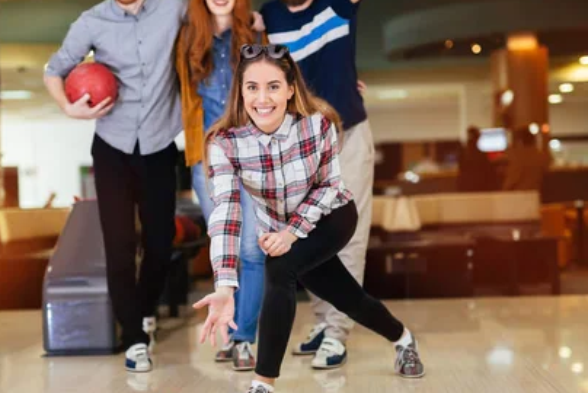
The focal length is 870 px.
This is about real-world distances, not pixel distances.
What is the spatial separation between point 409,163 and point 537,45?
22.5 feet

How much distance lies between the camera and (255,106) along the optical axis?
2.41 m

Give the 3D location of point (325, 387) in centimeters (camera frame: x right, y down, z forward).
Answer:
(10, 61, 277)

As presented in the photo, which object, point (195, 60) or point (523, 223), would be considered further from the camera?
point (523, 223)

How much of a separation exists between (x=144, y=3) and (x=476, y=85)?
42.3 feet

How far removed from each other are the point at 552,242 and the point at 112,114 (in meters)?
3.61

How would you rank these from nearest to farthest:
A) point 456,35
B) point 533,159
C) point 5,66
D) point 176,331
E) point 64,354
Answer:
point 64,354 < point 176,331 < point 5,66 < point 533,159 < point 456,35

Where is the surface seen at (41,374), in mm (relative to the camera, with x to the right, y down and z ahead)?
(-921, 650, 3167)

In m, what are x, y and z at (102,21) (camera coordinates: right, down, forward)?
(-0.72, -0.66, 3.26)

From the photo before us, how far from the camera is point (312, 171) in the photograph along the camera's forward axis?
2.46 metres

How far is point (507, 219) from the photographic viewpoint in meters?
6.39

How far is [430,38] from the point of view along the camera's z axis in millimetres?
10669

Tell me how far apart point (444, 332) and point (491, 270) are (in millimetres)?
1971

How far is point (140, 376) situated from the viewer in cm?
307

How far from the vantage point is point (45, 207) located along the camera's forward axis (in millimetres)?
5827

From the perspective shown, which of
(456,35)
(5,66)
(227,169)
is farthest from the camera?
(456,35)

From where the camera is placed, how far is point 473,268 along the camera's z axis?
5.68 metres

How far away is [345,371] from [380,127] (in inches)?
621

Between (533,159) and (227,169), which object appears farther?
(533,159)

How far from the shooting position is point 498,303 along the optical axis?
4819 millimetres

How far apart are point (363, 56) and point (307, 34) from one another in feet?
29.2

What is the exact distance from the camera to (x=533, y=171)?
7.62 meters

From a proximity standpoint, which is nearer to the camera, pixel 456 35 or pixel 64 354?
pixel 64 354
